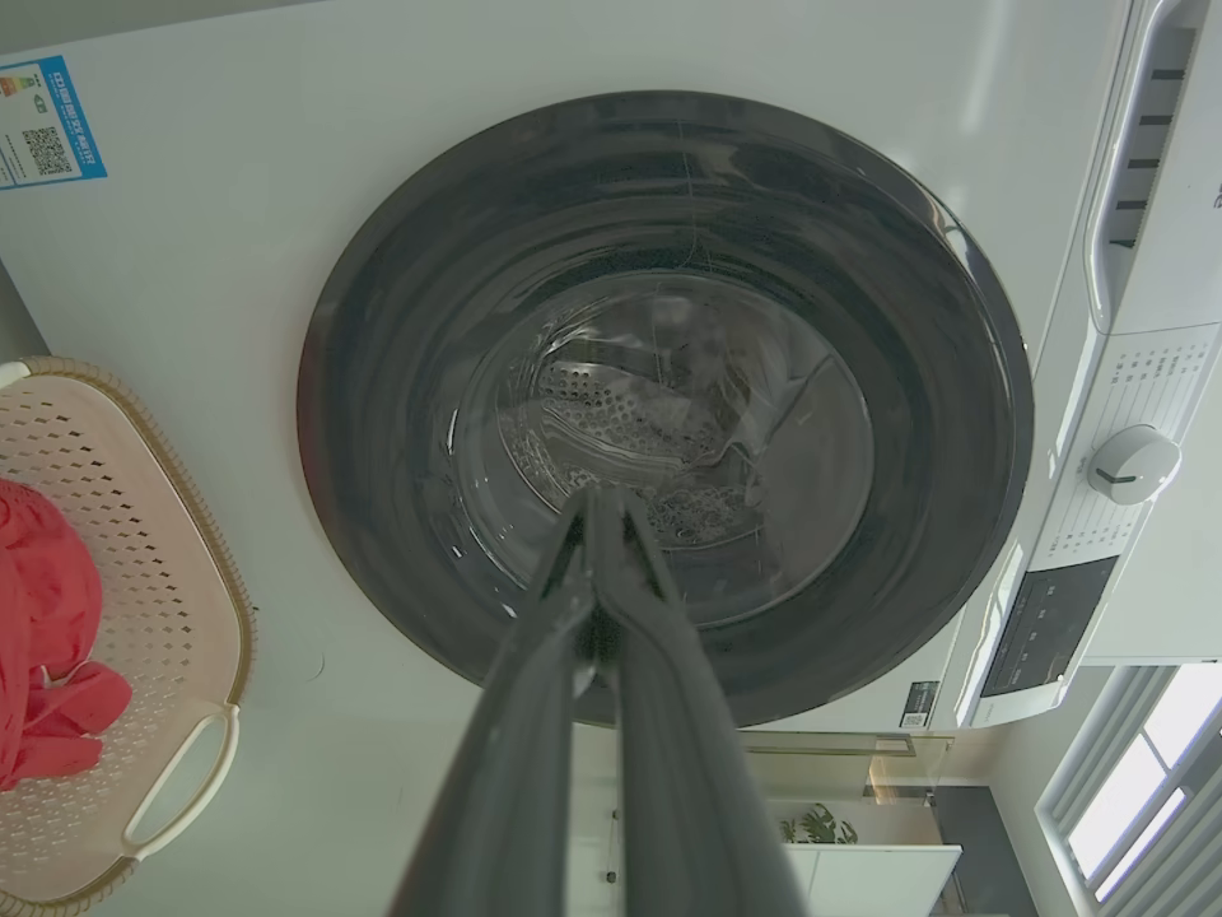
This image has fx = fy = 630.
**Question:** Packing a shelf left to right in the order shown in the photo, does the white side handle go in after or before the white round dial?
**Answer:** Before

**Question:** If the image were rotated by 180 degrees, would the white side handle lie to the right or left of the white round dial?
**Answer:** Right

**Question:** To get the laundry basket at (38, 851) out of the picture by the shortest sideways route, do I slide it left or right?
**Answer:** Left

